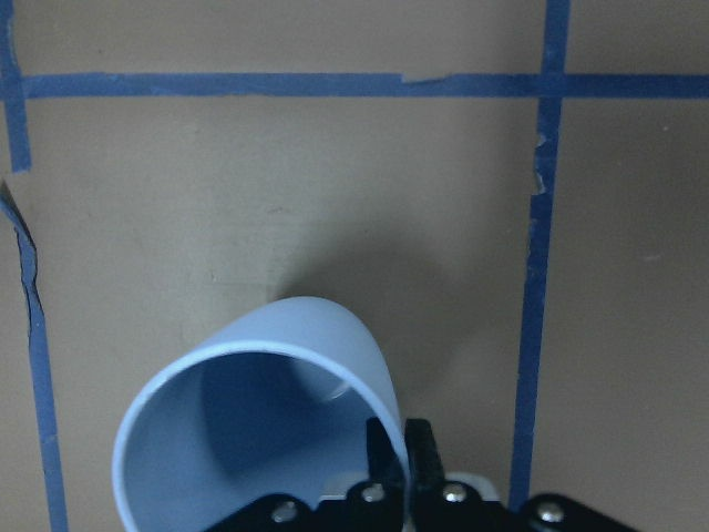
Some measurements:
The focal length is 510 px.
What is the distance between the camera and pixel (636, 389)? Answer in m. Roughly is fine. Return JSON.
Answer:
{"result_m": 0.25}
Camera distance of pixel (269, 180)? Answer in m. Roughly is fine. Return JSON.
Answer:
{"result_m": 0.23}
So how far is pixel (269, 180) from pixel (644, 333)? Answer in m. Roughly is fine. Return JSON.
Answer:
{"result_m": 0.19}
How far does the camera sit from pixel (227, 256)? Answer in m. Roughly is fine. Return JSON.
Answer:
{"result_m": 0.24}
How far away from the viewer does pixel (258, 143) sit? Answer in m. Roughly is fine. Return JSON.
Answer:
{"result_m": 0.23}
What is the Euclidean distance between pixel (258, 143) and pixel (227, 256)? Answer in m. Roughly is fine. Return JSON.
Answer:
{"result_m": 0.05}
